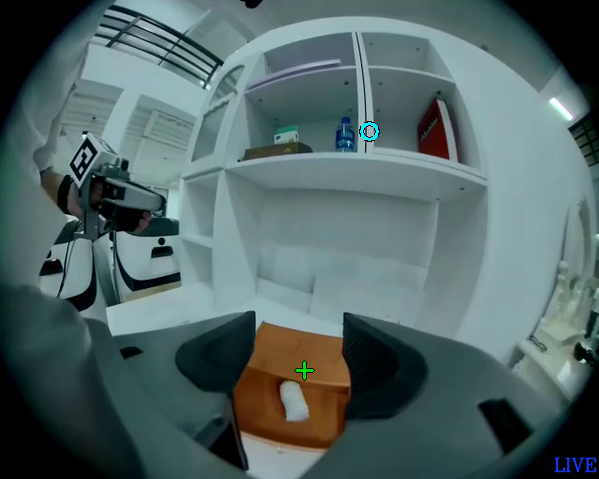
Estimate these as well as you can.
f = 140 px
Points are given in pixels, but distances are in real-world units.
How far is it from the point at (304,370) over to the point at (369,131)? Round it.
Roughly 0.52 metres.
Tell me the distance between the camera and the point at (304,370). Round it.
Roughly 0.22 metres.
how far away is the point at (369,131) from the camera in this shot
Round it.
Roughly 0.24 metres.
